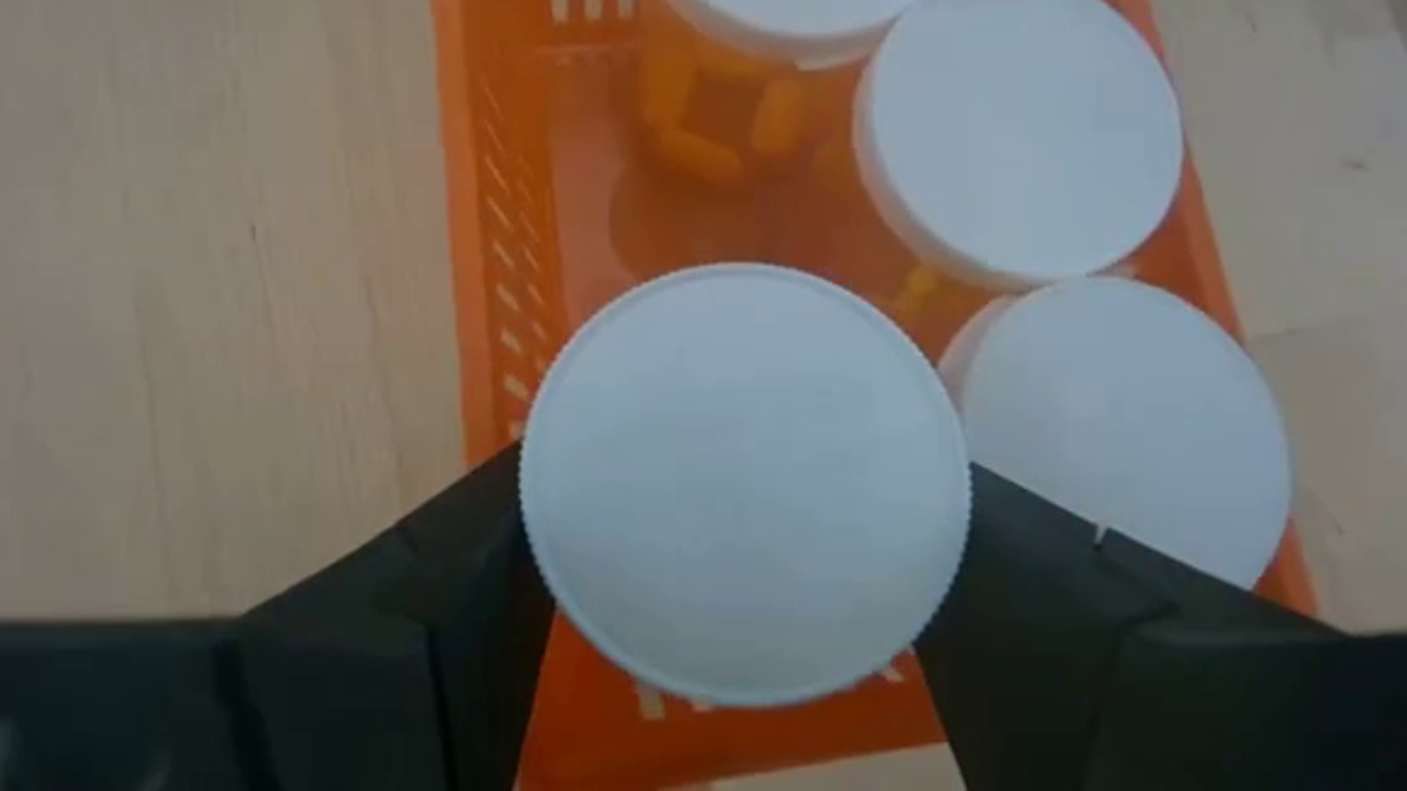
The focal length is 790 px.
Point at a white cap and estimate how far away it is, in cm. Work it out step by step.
Location: (743, 475)
Edges: (522, 485), (967, 485)
Span in the image = 967 - 522 = 445 px
Actual span: about 4.7 cm
Depth = focal length * actual span / span in the image = 790 * 4.7 / 445 = 8.3 cm
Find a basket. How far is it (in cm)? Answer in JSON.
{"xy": [575, 220], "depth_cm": 16.8}
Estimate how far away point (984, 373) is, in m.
0.103
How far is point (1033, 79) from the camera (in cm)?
11.4
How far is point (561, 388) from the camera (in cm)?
8.6
